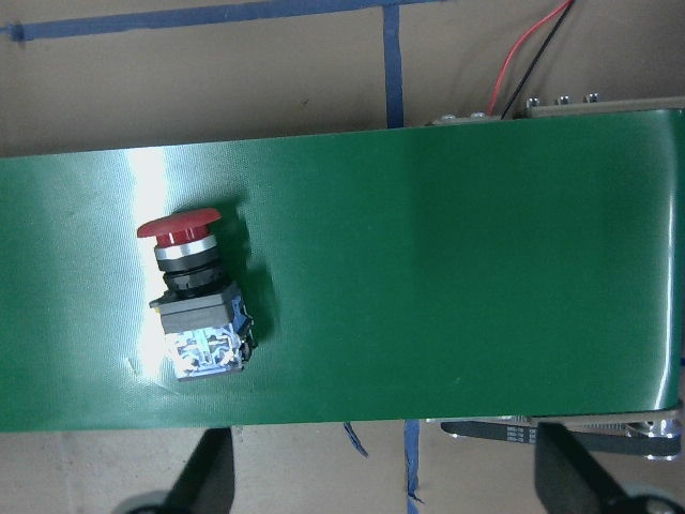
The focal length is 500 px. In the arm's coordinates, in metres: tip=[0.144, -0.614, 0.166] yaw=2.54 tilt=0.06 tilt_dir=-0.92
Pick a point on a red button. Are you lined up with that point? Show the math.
Red button: pixel (177, 229)
Going straight down, the gripper lands at: (378, 349)
Error right in the picture: about -0.092 m
Error up in the picture: about 0.065 m
Picture right, in the arm's axes = (cos(yaw), sin(yaw)) = (cos(2.54), sin(2.54)) = (-0.824, 0.566)
Picture up, in the arm's axes = (-sin(yaw), cos(yaw)) = (-0.566, -0.824)
Move = error right * picture right + error up * picture up = -0.092 * (-0.824, 0.566) + 0.065 * (-0.566, -0.824) = (0.039, -0.106) m
Target = tip + move = (0.144, -0.614) + (0.039, -0.106) = (0.183, -0.720) m
Distance to move = sqrt(0.039^2 + (-0.106)^2) = 0.113 m
Lined up (within 0.02 m)? 0.113 >= 0.02, so no
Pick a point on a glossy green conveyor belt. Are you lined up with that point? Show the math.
Glossy green conveyor belt: pixel (482, 268)
Going straight down, the gripper lands at: (378, 349)
Error right in the picture: about 0.052 m
Error up in the picture: about 0.042 m
Picture right, in the arm's axes = (cos(yaw), sin(yaw)) = (cos(2.54), sin(2.54)) = (-0.824, 0.566)
Picture up, in the arm's axes = (-sin(yaw), cos(yaw)) = (-0.566, -0.824)
Move = error right * picture right + error up * picture up = 0.052 * (-0.824, 0.566) + 0.042 * (-0.566, -0.824) = (-0.067, -0.005) m
Target = tip + move = (0.144, -0.614) + (-0.067, -0.005) = (0.077, -0.619) m
Distance to move = sqrt((-0.067)^2 + (-0.005)^2) = 0.067 m
Lined up (within 0.02 m)? 0.067 >= 0.02, so no
